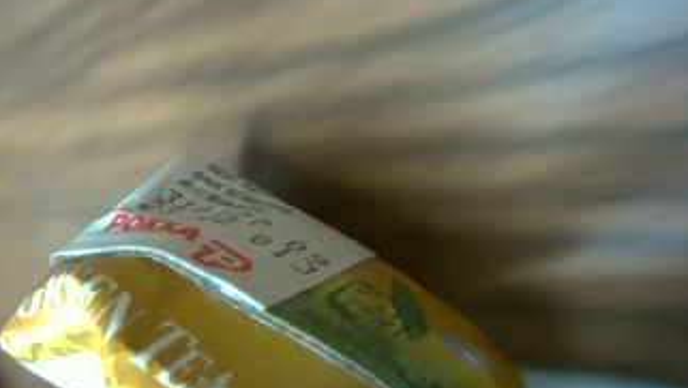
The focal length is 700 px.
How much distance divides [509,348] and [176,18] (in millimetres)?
67

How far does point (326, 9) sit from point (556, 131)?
0.104ft

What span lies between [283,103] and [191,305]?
0.037 metres

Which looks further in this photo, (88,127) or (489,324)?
(88,127)

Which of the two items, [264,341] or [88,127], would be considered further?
[88,127]

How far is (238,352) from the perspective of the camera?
68 mm

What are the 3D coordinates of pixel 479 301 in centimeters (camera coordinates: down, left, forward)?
(1.4, -1.8, 9.5)

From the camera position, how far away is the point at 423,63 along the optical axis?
86mm

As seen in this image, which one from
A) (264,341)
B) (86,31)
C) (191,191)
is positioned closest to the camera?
(264,341)

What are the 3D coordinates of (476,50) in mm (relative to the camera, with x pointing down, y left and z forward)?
(-16, -15, 82)

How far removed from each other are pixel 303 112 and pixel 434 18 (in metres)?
0.024

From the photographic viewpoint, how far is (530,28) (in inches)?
3.06

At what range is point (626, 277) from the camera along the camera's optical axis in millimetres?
83

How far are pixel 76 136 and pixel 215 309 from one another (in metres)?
0.072

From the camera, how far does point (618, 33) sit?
0.241ft

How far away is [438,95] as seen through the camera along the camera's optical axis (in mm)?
86

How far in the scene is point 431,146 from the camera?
0.090 meters

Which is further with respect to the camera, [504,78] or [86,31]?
[86,31]

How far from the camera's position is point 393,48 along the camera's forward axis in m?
0.087

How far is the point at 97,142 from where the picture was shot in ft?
0.415

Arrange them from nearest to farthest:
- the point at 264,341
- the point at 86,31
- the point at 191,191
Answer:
1. the point at 264,341
2. the point at 191,191
3. the point at 86,31

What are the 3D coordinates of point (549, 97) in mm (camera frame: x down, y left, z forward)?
(-10, -22, 80)
